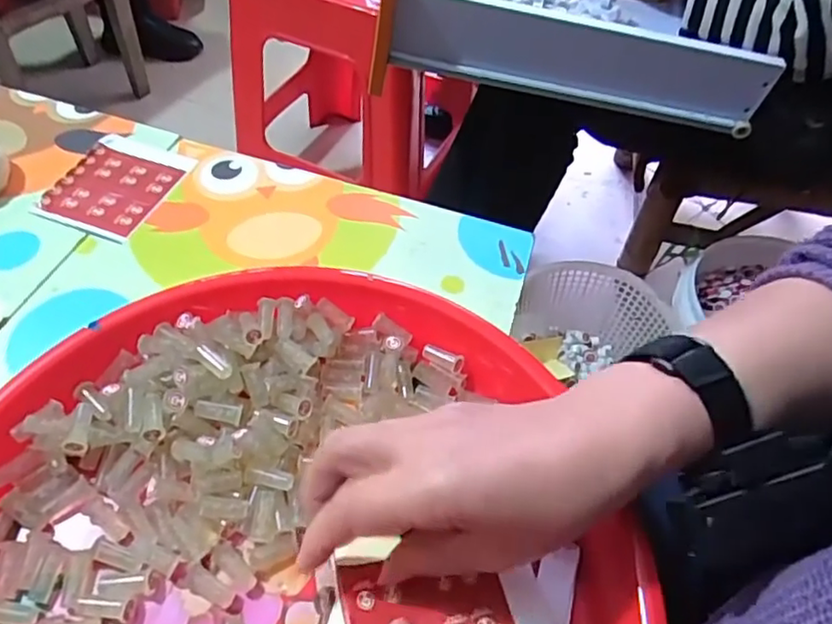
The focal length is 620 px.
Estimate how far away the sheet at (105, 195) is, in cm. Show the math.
Edge pixels: (35, 211), (196, 163)
True span ≈ 12.8 cm
Span in pixels = √((196 - 35)² + (211 - 163)²) = 168 px
Depth = focal length × true span / span in pixels = 620 × 12.8 / 168 = 47.2 cm
